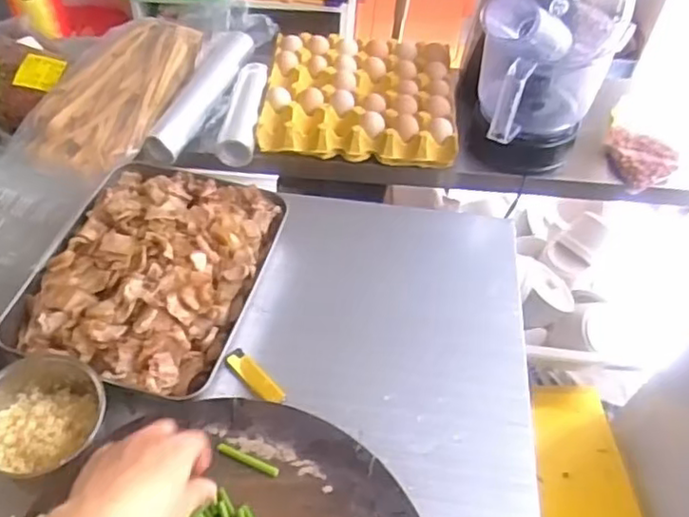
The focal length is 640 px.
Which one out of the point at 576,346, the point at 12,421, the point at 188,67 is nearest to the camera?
the point at 12,421

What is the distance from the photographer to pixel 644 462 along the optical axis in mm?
1228

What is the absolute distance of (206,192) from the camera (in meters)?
0.777

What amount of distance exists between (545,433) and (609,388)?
0.356m

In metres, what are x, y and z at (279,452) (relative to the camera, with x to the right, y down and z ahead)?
(-0.058, 0.173, 0.569)

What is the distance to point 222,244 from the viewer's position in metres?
0.725

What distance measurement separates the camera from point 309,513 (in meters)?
0.537

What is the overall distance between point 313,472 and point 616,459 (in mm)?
804

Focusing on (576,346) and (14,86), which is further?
(576,346)

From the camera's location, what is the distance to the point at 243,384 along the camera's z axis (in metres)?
0.670

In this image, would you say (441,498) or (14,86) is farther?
(14,86)

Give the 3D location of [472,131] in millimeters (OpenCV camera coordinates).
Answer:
(199, -198, 1018)

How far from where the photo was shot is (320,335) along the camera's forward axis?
82.6cm

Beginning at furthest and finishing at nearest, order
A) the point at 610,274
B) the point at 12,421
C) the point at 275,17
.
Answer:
the point at 275,17 > the point at 610,274 > the point at 12,421

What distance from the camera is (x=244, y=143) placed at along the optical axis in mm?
942

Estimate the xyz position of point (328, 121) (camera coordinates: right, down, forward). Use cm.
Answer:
(-2.5, -20.6, 96.6)

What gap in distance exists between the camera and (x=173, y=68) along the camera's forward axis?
3.345 feet

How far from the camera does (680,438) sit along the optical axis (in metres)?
1.128

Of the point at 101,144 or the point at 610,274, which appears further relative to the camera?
the point at 610,274

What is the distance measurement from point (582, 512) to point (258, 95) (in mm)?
886

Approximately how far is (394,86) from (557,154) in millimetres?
271

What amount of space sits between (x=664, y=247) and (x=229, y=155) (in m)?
1.096

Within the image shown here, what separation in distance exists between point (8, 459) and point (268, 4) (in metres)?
1.536
